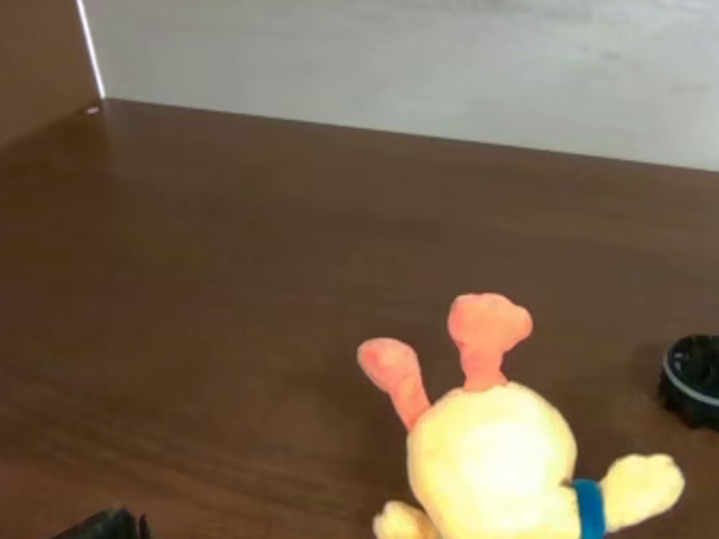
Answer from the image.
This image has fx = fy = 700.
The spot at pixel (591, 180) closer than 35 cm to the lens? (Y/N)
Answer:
N.
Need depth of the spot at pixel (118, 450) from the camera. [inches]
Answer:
13.6 in.
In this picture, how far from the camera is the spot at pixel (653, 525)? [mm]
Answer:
277 mm.
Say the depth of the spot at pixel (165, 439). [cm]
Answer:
34.9 cm.
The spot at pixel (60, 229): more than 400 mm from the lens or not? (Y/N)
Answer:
Y.
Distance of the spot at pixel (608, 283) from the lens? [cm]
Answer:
43.1 cm.
